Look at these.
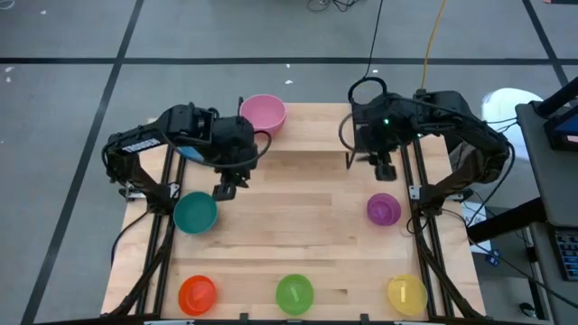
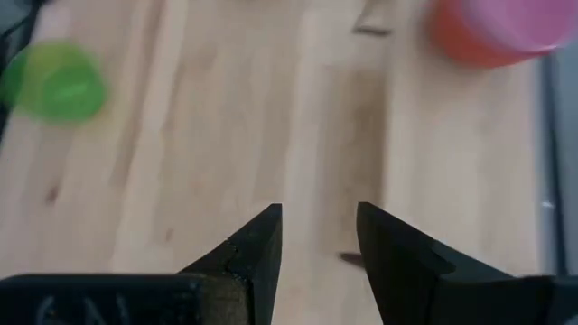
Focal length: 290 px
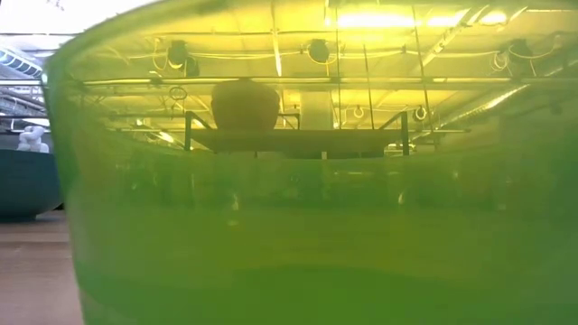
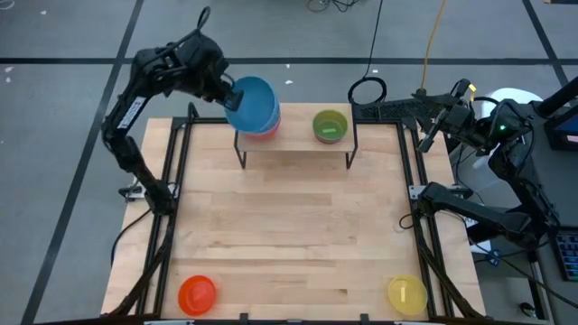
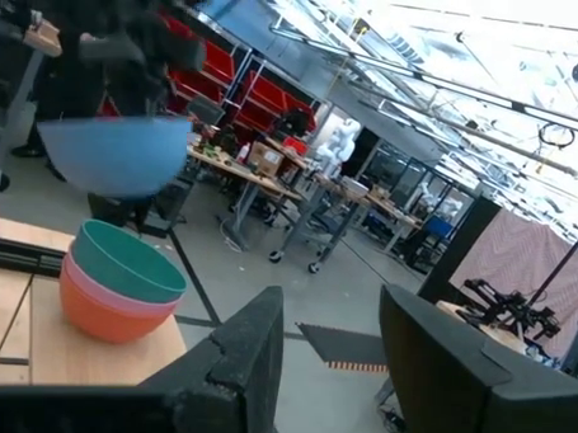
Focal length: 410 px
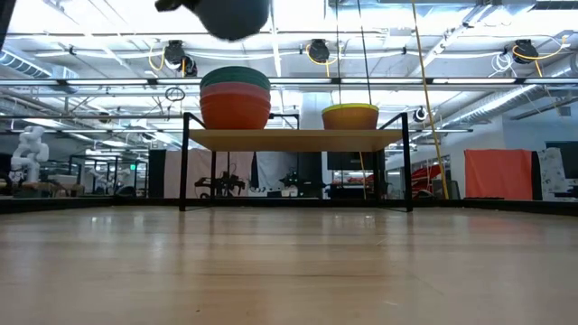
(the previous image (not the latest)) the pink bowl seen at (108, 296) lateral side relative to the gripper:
left
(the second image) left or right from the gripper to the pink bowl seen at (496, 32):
right
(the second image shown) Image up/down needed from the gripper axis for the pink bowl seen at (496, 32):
up
